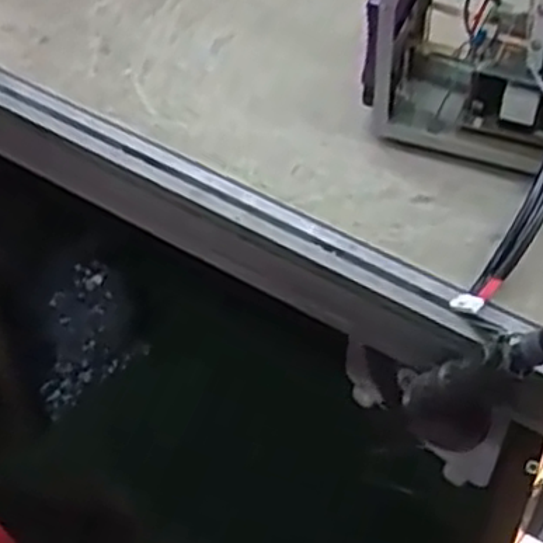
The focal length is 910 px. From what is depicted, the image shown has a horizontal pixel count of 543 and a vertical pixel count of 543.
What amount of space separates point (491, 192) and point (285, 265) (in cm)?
20.4

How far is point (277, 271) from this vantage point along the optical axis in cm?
83.5

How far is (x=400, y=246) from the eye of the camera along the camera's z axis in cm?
80.6

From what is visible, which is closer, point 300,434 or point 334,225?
point 334,225

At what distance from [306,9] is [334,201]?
0.324 metres

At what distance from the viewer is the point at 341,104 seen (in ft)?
3.010

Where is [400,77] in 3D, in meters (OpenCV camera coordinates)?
(0.131, -0.197, 0.913)

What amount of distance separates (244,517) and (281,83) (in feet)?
2.441

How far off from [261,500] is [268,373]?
205 mm

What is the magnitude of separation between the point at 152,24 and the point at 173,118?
0.596 ft

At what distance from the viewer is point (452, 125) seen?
2.873ft

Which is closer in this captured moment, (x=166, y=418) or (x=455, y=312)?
(x=455, y=312)

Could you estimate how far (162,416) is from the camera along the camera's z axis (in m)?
1.508

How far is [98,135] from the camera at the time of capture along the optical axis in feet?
2.923

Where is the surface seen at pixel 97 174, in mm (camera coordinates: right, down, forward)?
(-167, -94, 899)

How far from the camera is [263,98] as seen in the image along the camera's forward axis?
37.01 inches

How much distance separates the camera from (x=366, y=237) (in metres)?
0.801

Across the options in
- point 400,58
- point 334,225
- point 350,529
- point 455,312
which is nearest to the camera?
point 455,312

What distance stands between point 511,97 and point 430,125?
0.088m

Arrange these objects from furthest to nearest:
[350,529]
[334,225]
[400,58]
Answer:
[350,529] → [400,58] → [334,225]

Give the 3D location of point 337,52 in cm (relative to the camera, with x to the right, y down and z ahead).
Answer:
(7.3, -24.1, 99.9)

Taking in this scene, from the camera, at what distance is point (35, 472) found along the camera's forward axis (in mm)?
1432

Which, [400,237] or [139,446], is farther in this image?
[139,446]
